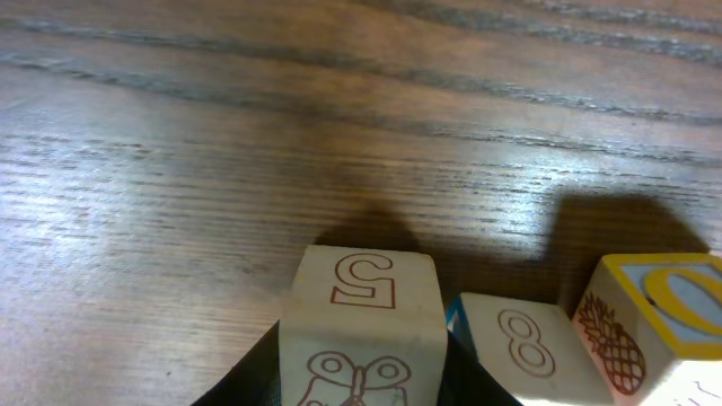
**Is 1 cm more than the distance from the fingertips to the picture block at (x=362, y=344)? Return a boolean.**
false

